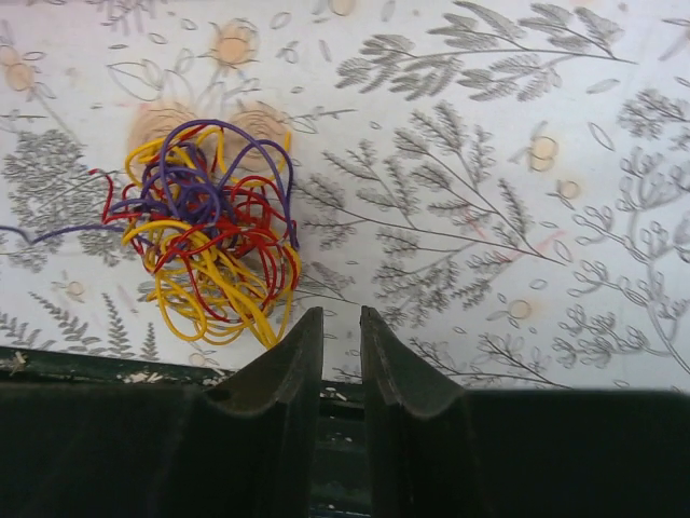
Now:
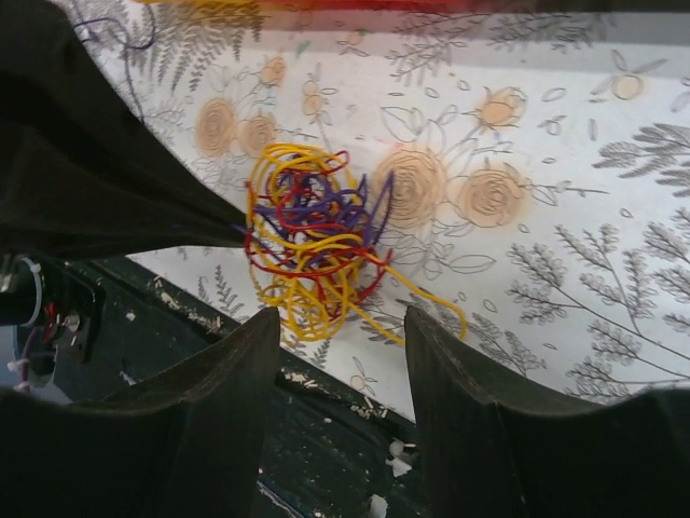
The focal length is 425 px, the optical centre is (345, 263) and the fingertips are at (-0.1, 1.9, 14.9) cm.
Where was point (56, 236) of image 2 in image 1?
out of view
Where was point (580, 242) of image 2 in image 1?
[347, 162]
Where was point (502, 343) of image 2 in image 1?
[313, 274]
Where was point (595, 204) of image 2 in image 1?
[348, 123]
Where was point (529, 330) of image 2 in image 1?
[331, 255]
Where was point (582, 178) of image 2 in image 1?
[330, 101]
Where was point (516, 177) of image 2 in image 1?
[273, 113]
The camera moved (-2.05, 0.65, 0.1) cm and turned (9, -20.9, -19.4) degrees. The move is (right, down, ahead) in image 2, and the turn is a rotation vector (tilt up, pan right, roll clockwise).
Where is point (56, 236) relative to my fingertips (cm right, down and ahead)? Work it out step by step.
Match in image 1: out of view, so can't triangulate
Depth by eye ~ 15.4 cm
Right of the camera = (x - centre x) * depth / focal length = (56 - 345) * 15.4 / 425 = -10.5 cm
Down from the camera = (y - centre y) * depth / focal length = (236 - 263) * 15.4 / 425 = -1.0 cm
From the fingertips = (right, down, depth) - fingertips = (-10.5, -1.0, 15.4) - (-0.1, 1.9, 14.9) = (-10.4, -2.9, 0.5) cm
Is that point where the fingertips would close? no
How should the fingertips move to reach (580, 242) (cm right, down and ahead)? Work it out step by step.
Match in image 1: (347, 162)
Lens distortion: small
Without the rotation = (347, 162) rotated by (-9, 20.9, 19.4) degrees = (530, 259)
Parallax in x = 530 - 580 = -50 px
Pixels from centre = 530 - 345 = 185 px
Depth = (focal length * move right - pixels from centre * move ahead) / parallax = (425 * (-2.05) - 185 * 0.1) / (-50) = (-871.25 - 18.5) / (-50) = -889.75 / (-50) = 17.8 cm
Right of the camera ~ 10.0 cm
Down from the camera ~ -0.9 cm
From the fingertips = (right, down, depth) - fingertips = (10.0, -0.9, 17.8) - (-0.1, 1.9, 14.9) = (10.1, -2.8, 2.9) cm
Is that point where the fingertips would close? no
